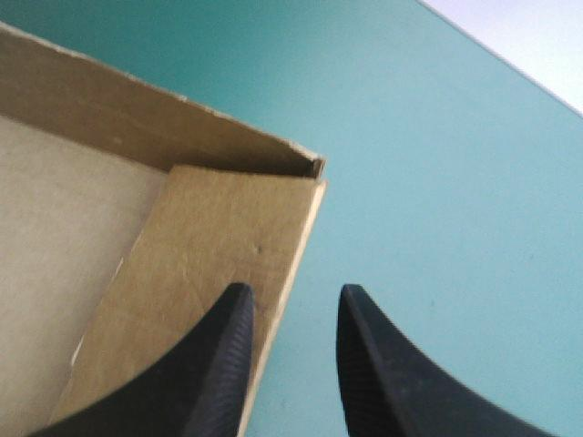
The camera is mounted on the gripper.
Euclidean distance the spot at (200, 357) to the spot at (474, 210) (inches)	11.5
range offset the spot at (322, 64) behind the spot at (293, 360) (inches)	2.1
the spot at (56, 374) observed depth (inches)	9.5
